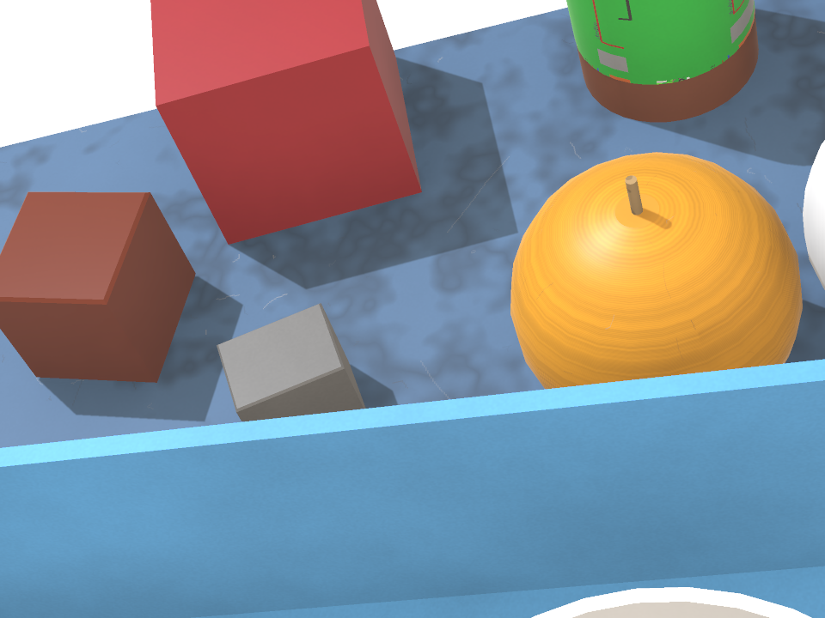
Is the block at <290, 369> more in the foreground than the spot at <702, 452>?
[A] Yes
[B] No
[B] No

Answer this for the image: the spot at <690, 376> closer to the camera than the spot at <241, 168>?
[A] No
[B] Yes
[B] Yes

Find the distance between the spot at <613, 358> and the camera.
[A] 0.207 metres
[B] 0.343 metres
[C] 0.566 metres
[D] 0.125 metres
[B] 0.343 metres

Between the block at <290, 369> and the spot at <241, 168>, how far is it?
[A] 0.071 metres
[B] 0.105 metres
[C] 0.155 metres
[A] 0.071 metres

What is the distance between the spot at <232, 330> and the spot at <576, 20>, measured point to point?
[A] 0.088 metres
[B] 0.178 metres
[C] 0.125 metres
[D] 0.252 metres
[C] 0.125 metres

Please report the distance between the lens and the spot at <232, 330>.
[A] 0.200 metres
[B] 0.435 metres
[B] 0.435 metres

